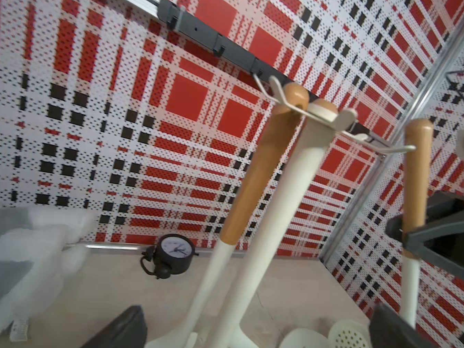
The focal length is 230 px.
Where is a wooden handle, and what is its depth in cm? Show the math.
Pixel: (419, 134)
Opposite edges: (416, 227), (419, 119)
Span in the image = √((419 - 416)² + (227 - 119)²) = 108 px
Real span ≈ 9.3 cm
Depth = focal length × real span / span in the image = 230 × 9.3 / 108 = 19.8 cm
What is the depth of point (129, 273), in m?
0.47
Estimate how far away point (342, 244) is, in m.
0.90
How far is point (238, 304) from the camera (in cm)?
18.5
